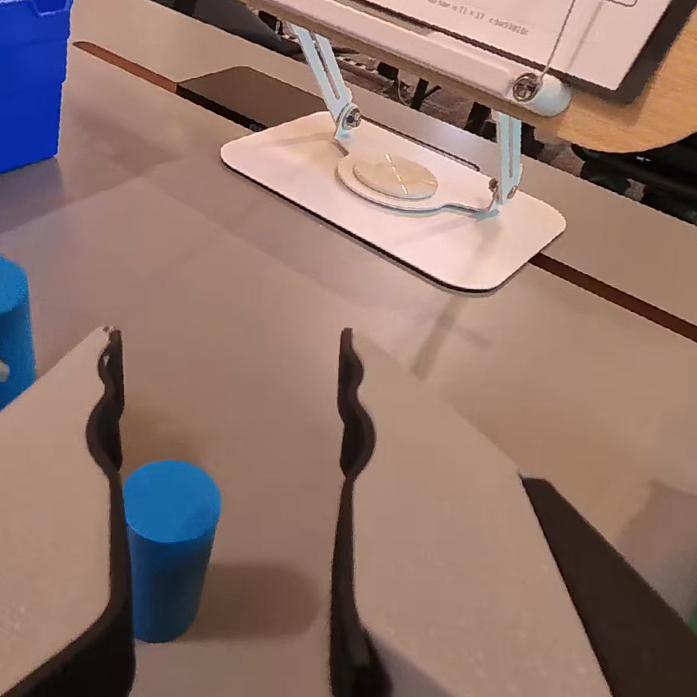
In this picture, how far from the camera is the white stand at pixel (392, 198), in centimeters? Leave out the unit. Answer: 48.6
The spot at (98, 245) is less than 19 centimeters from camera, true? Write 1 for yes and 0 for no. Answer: 0
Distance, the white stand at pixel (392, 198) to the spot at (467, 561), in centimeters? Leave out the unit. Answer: 42.5
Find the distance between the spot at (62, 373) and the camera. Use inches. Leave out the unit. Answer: 4.2
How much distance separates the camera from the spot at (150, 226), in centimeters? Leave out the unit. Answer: 39.9
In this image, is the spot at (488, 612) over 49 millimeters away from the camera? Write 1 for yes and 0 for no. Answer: 1
